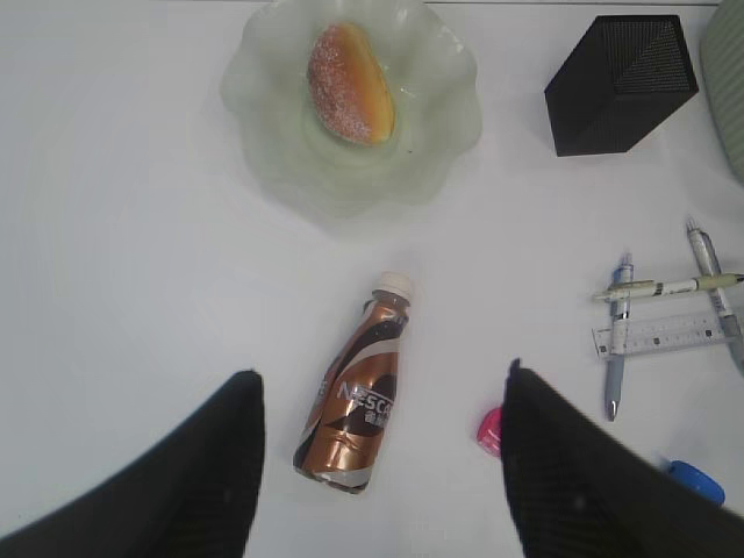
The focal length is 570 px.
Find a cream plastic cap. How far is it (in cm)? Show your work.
Location: (396, 284)
Edges: (380, 278), (411, 290)
Size in pixels = √((411 - 380)² + (290 - 278)²) = 33 px
True size ≈ 2.7 cm
Distance = focal length × true size / size in pixels = 570 × 2.7 / 33 = 46.6 cm
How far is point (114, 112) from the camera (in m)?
0.509
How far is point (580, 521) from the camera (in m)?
0.081
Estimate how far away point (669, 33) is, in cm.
46.9
